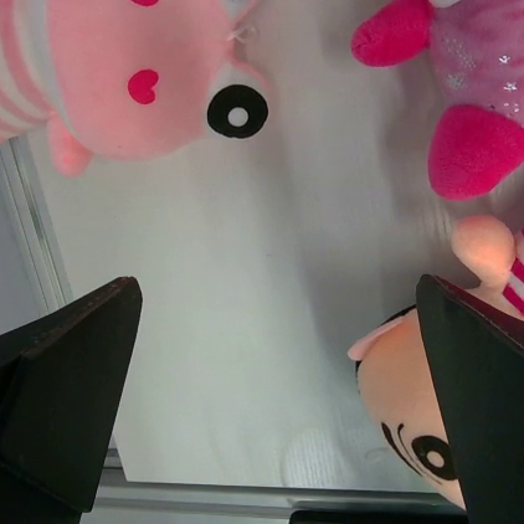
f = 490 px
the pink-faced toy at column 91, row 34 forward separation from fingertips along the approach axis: 100 millimetres
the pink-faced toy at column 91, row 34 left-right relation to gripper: left
